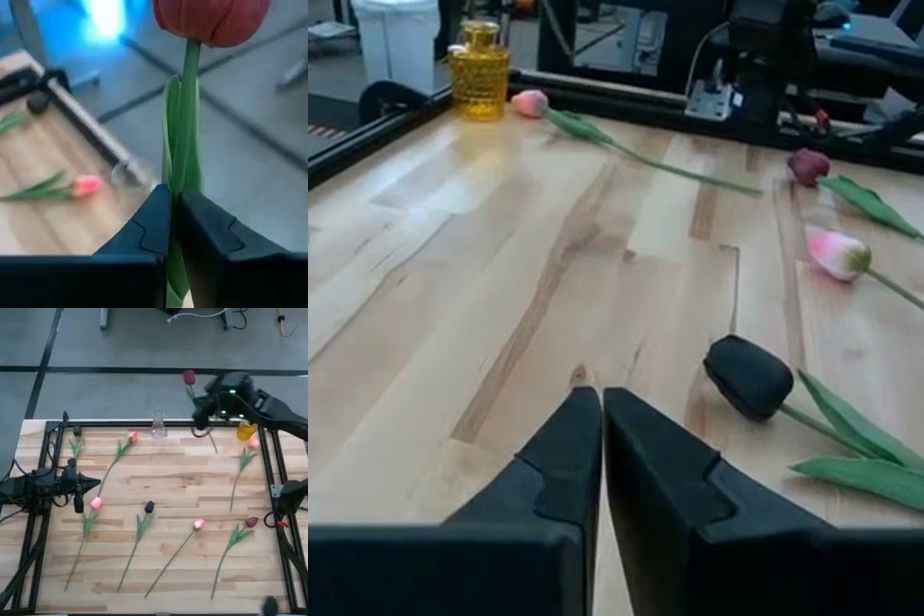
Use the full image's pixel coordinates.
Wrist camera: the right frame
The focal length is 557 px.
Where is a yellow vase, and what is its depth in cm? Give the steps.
Position in the image: (480, 69)
Edges: (450, 70), (509, 70)
Size in pixels = 509 - 450 = 59 px
Physical size ~ 6.7 cm
Depth = focal length * physical size / size in pixels = 557 * 6.7 / 59 = 63.3 cm
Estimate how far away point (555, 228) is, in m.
0.453
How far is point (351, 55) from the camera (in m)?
4.260
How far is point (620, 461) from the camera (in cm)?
8.7
